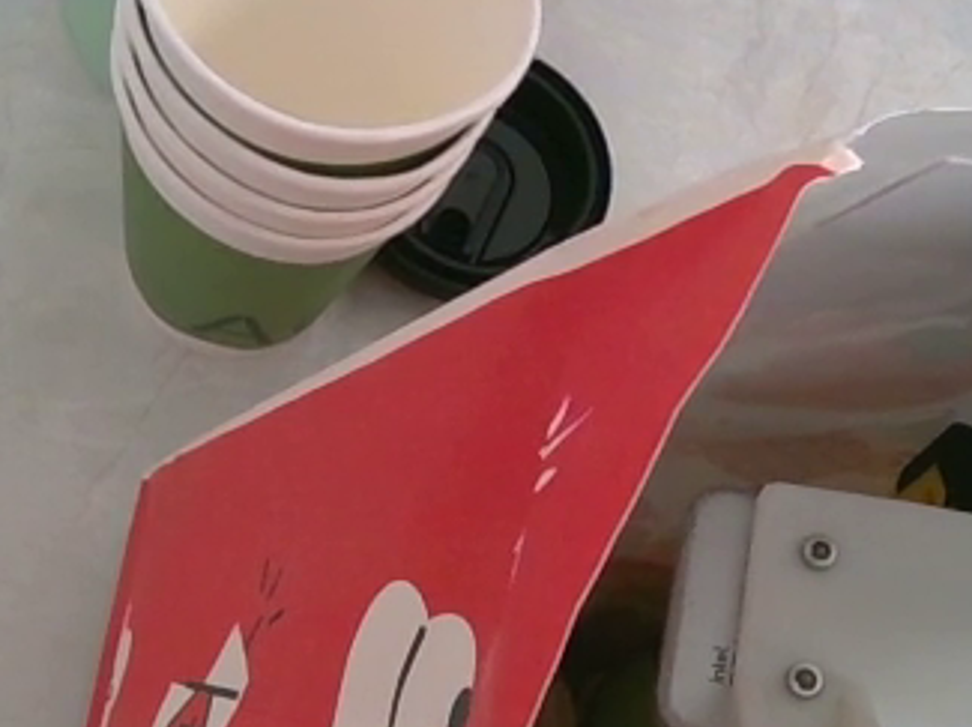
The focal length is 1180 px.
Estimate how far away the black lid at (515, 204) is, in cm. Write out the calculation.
Real size ≈ 8.4 cm
Endpoints: (440, 297), (591, 111)
Size in the image = √((591 − 440)² + (297 − 111)²) = 240 px
Distance = focal length × real size ÷ size in the image = 1180 × 8.4 ÷ 240 = 41.3 cm
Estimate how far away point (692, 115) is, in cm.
48.0
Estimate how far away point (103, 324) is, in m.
0.365
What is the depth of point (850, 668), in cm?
18.1
